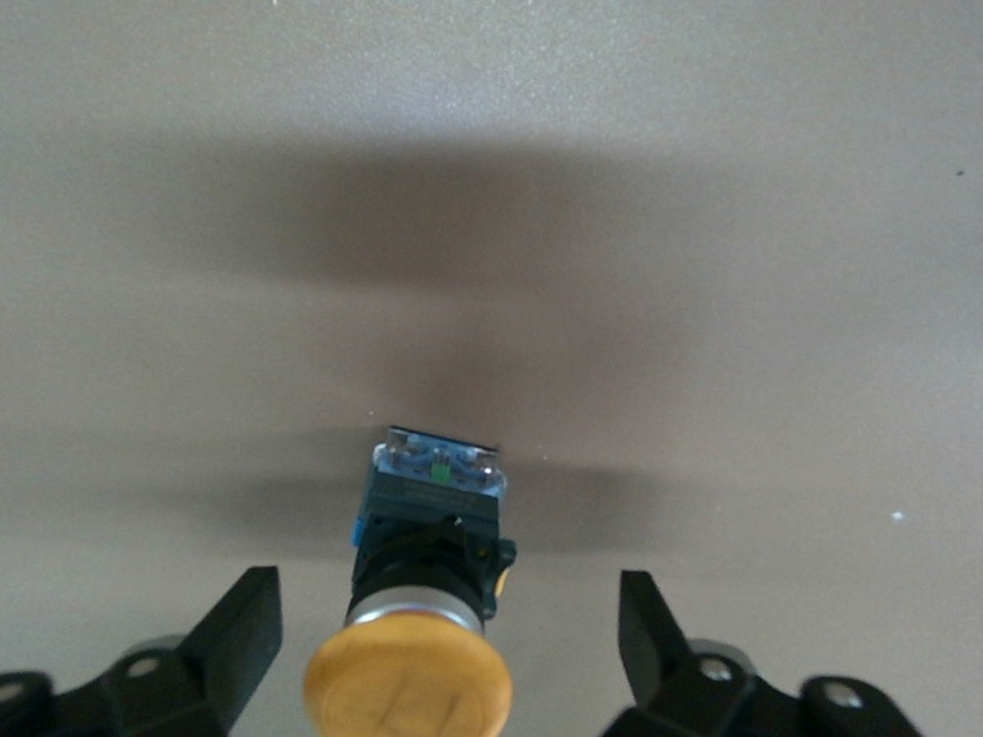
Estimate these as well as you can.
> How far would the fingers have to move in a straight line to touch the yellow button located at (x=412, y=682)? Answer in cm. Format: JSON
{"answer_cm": 6.1}
